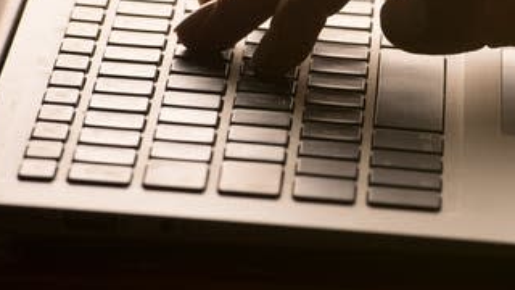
[INFO] the laptop keyboard near (230,107) distance from viewpoint: 51cm
